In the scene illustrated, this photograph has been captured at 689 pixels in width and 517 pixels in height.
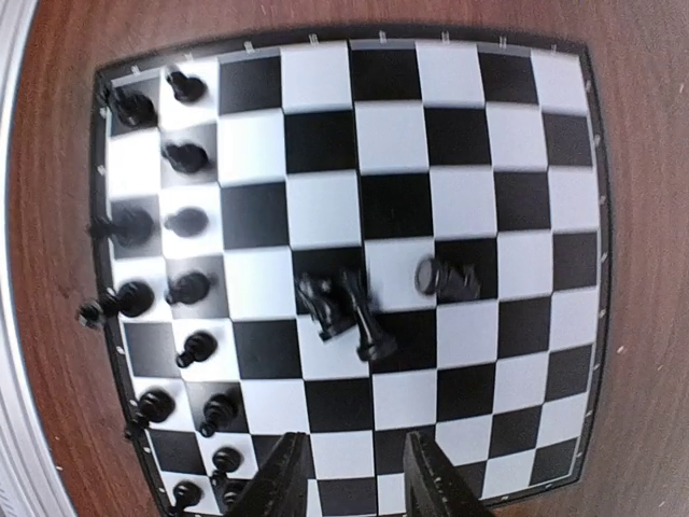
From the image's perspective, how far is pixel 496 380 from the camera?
0.556 feet

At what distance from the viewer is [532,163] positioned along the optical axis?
0.161 m

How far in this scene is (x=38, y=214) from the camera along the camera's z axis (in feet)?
0.565

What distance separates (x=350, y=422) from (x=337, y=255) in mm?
84

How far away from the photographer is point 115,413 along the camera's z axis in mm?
185

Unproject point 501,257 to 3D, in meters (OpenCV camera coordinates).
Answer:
(0.072, 0.001, 0.164)

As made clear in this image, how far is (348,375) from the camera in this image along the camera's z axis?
16.7cm

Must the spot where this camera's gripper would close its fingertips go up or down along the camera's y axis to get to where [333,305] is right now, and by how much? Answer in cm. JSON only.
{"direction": "up", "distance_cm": 3.4}

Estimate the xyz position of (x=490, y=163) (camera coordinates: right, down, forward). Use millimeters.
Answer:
(66, -44, 160)

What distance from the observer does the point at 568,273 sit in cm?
16.6

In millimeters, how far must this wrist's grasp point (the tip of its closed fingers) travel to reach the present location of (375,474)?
104

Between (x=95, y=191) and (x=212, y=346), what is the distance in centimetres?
10.2

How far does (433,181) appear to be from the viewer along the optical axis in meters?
0.160

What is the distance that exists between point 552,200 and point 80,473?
0.362 metres

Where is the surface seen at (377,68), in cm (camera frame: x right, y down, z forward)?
(1.3, -8.8, 15.6)

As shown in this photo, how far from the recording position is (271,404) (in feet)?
0.552

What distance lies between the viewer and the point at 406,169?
0.524ft

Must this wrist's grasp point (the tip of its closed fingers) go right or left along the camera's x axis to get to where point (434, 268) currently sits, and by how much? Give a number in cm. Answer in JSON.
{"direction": "right", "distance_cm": 3.3}

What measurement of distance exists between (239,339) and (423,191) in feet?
0.360

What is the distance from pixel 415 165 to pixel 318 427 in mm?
135

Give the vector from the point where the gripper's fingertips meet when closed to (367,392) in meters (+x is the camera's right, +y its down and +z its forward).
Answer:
(0.007, 0.012, 0.076)

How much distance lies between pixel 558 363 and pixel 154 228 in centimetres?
21.9
